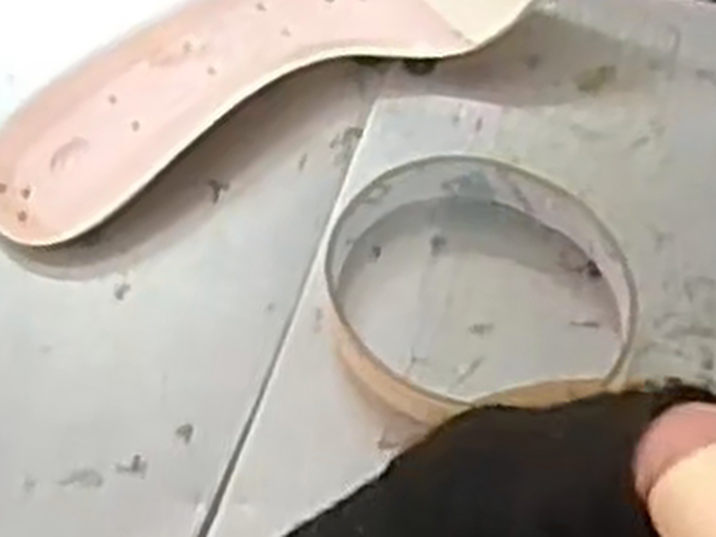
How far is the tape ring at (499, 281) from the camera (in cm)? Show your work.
Endpoints: (325, 289), (635, 289)
Physical span ~ 8.7 cm
Span in pixels = 635 - 325 = 310 px
Focal length ~ 1350 px
Distance = focal length * physical span / span in pixels = 1350 * 8.7 / 310 = 37.9 cm
